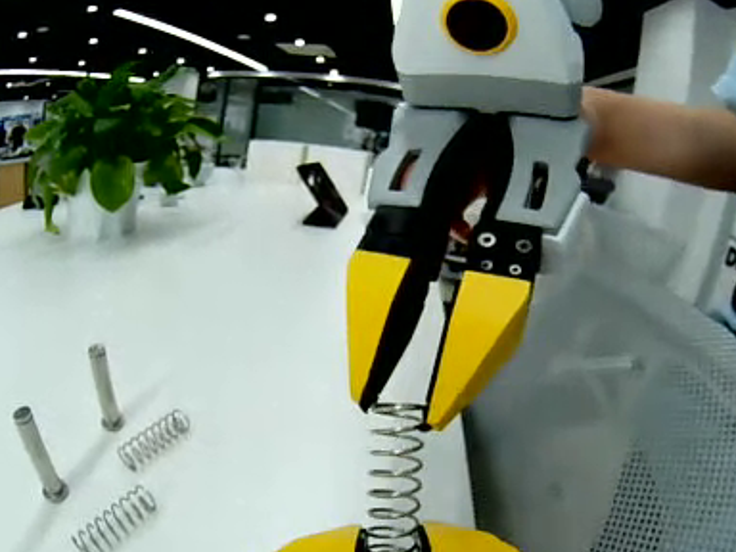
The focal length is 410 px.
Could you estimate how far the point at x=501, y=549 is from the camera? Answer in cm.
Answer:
~7.6 cm
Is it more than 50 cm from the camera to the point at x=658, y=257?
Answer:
yes
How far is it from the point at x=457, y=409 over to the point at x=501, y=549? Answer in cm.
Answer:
~4.1 cm
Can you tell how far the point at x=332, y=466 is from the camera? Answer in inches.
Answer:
~9.0 in
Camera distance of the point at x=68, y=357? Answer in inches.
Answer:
~11.0 in
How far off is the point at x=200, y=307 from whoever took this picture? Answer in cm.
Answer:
~40.8 cm
